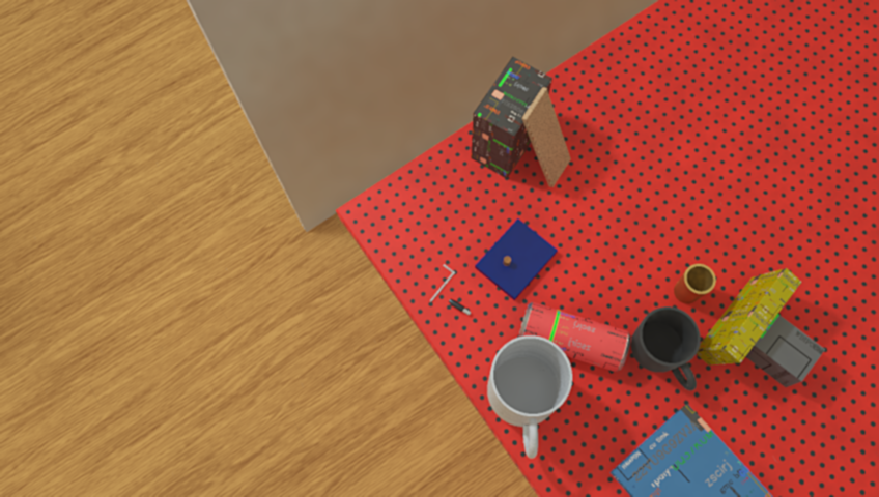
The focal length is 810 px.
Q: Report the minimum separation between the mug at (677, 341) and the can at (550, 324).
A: Around 0.6 centimetres
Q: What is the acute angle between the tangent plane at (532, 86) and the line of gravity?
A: Around 90°
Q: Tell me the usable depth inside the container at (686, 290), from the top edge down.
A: Around 5.7 centimetres
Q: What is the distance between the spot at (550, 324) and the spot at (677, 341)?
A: Around 17.7 centimetres
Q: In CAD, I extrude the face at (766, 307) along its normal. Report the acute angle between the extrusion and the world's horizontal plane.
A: Around 78°
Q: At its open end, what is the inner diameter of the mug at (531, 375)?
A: Around 8.8 centimetres
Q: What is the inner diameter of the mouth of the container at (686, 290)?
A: Around 3.4 centimetres
